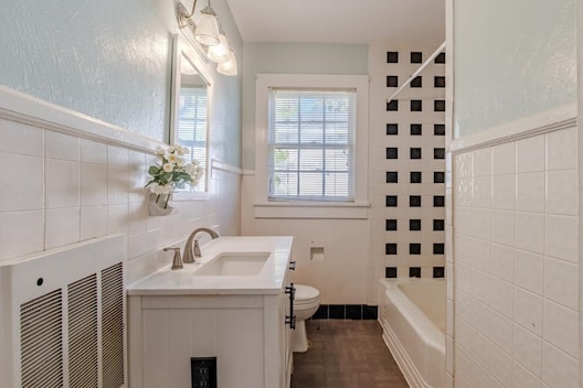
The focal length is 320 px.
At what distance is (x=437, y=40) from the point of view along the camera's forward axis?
9.21ft

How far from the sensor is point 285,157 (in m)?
2.95

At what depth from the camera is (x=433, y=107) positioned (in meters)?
2.87

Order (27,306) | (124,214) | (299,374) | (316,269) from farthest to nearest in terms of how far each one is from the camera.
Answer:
1. (316,269)
2. (299,374)
3. (124,214)
4. (27,306)

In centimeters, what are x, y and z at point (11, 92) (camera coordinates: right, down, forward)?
(-55, -20, 66)

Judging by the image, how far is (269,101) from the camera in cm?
295

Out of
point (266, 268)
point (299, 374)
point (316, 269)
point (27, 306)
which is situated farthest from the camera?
point (316, 269)

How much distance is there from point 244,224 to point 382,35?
6.78 ft

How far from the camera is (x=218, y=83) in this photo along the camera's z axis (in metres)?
2.18

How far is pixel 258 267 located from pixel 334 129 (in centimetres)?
168

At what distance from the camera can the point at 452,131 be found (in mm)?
1382

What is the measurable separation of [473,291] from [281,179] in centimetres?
198

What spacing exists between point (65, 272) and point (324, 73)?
8.67 feet

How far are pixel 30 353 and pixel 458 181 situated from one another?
1447mm

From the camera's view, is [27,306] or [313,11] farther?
[313,11]

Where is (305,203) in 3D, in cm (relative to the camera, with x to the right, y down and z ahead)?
(13, 8, 290)

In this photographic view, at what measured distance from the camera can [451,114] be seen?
1.39 meters

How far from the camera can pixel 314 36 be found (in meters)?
2.83

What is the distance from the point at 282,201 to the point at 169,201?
1.63m

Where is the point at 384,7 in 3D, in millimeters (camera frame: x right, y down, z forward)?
(699, -1393, 2363)

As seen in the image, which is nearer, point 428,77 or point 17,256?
point 17,256

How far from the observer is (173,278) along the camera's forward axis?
119cm

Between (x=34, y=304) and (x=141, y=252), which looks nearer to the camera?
(x=34, y=304)
